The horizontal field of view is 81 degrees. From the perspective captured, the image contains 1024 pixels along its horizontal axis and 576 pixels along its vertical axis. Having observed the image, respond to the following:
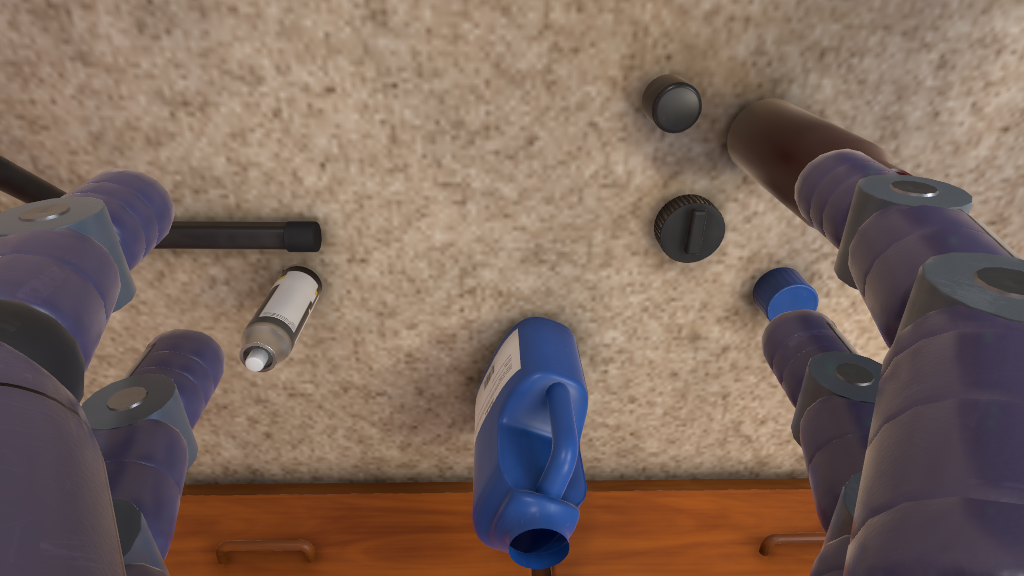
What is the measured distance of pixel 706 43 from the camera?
1.828 ft

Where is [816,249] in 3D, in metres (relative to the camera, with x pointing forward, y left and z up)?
(0.664, -0.338, 0.043)

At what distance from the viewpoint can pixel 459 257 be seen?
2.150 ft

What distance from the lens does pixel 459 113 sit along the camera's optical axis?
0.581m

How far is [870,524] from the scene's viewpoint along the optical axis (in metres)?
0.054

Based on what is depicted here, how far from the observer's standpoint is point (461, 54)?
555 millimetres

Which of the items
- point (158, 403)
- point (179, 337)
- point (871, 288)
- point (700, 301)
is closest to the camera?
point (871, 288)

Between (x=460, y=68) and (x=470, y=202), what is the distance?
133mm

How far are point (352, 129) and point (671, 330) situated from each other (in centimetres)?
42.1

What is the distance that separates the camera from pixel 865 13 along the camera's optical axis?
54.9 centimetres

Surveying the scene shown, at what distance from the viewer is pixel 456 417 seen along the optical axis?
2.507 feet

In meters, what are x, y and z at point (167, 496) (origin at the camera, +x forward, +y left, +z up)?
(0.117, 0.067, -0.041)

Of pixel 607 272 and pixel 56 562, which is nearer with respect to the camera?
pixel 56 562

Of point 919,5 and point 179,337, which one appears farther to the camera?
point 919,5

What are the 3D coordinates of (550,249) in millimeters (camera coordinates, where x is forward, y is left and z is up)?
(654, -42, 42)

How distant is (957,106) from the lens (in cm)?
59.3

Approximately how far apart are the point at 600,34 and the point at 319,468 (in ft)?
2.076

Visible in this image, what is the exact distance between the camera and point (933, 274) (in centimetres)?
8.3

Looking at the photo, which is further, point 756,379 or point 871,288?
point 756,379

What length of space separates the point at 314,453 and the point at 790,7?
0.737 metres

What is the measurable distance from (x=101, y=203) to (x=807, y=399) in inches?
6.13

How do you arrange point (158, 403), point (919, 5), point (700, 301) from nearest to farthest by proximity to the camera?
point (158, 403) → point (919, 5) → point (700, 301)

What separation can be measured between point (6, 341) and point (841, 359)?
0.157 meters
